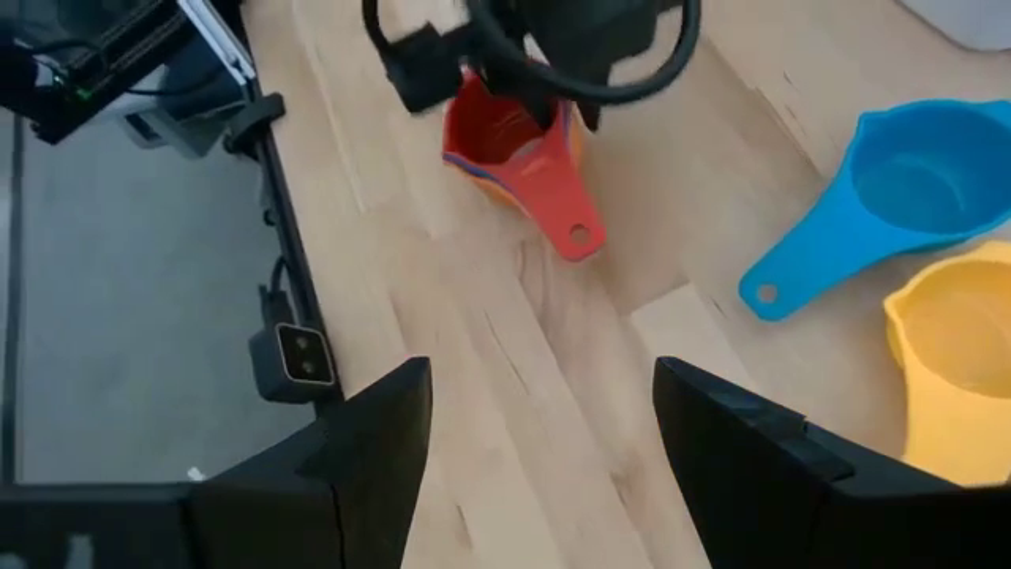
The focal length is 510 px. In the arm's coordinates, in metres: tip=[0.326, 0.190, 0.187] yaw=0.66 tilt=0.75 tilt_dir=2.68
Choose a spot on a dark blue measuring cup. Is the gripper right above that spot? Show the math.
Dark blue measuring cup: at (918, 195)
Spot straight below the gripper: (656, 421)
Offset right in the image: about 0.143 m
Offset up in the image: about 0.111 m
Image right, in the arm's axes = (cos(yaw), sin(yaw)) = (cos(0.66), sin(0.66)) = (0.790, 0.613)
Image up, in the arm's axes = (-sin(yaw), cos(yaw)) = (-0.613, 0.790)
Move = offset right * image right + offset up * image up = 0.143 * (0.790, 0.613) + 0.111 * (-0.613, 0.790) = (0.045, 0.175) m
Goal = tip + move = (0.326, 0.190) + (0.045, 0.175) = (0.371, 0.365) m
Length of the move = sqrt(0.045^2 + 0.175^2) = 0.181 m
Lined up (within 0.02 m)? 0.181 >= 0.02, so no
